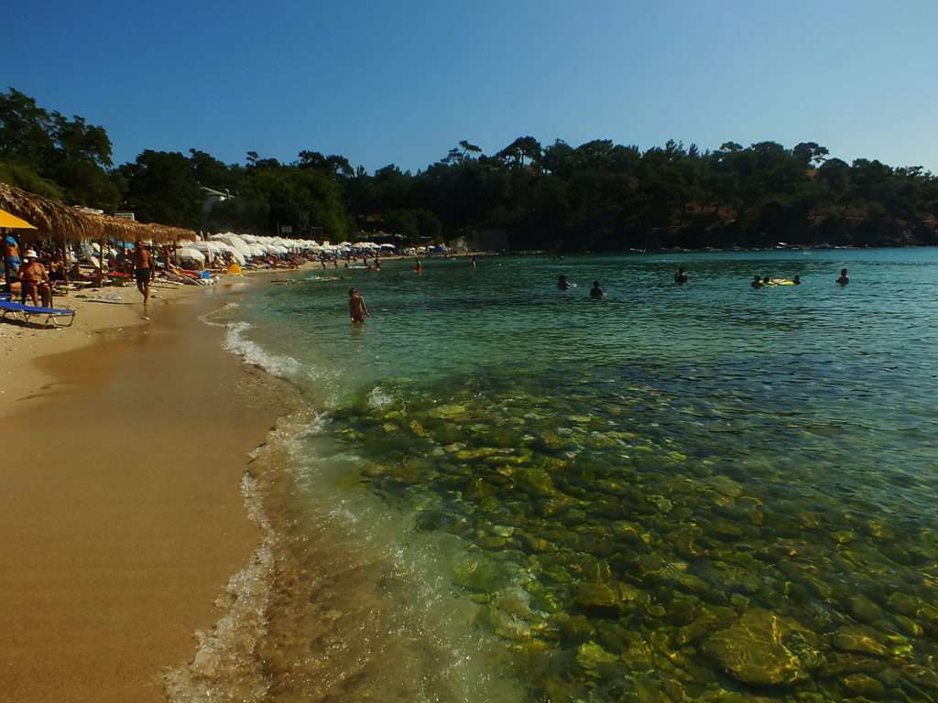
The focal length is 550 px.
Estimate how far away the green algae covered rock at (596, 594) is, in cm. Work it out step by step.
Endpoints: (575, 595), (618, 596)
Physical size: about 29.9 cm
Size in the image = sqrt((618 - 575)^2 + (596 - 595)^2) = 43 px
Depth = focal length * physical size / size in the image = 550 * 29.9 / 43 = 382.4 cm
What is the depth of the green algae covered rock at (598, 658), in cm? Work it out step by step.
Endpoints: (578, 647), (612, 669)
Physical size: about 23.6 cm
Size in the image = sqrt((612 - 578)^2 + (669 - 647)^2) = 40 px
Depth = focal length * physical size / size in the image = 550 * 23.6 / 40 = 324.5 cm
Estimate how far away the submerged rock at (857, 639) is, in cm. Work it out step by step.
Endpoints: (833, 639), (887, 647)
Physical size: about 33.4 cm
Size in the image = sqrt((887 - 833)^2 + (647 - 639)^2) = 55 px
Depth = focal length * physical size / size in the image = 550 * 33.4 / 55 = 334.0 cm
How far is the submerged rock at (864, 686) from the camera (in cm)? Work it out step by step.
Endpoints: (839, 684), (884, 688)
Physical size: about 24.7 cm
Size in the image = sqrt((884 - 839)^2 + (688 - 684)^2) = 45 px
Depth = focal length * physical size / size in the image = 550 * 24.7 / 45 = 301.9 cm
